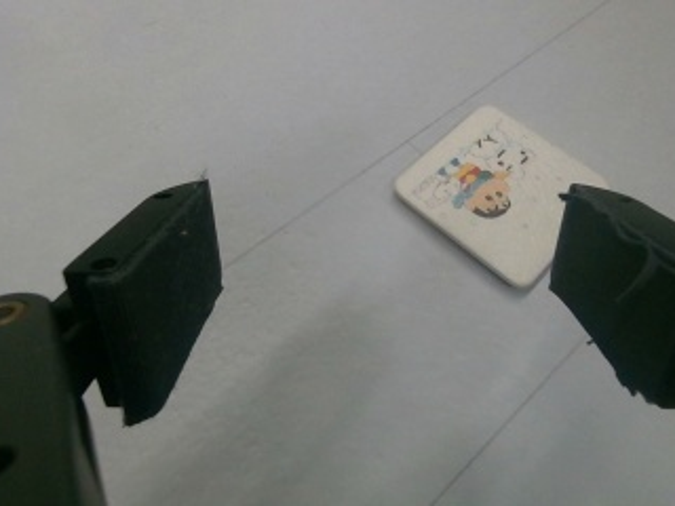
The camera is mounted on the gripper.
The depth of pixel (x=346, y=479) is 11.8 centimetres.
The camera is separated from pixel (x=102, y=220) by 15.9 centimetres.
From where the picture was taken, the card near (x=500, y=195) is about 15.4 centimetres away.
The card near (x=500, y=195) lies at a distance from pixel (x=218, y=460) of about 11.9 centimetres.
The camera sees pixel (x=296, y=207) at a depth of 16.0 centimetres.
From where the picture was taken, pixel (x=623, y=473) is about 11.7 centimetres away.
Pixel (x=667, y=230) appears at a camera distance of 7.7 centimetres.
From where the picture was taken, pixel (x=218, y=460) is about 12.1 centimetres away.
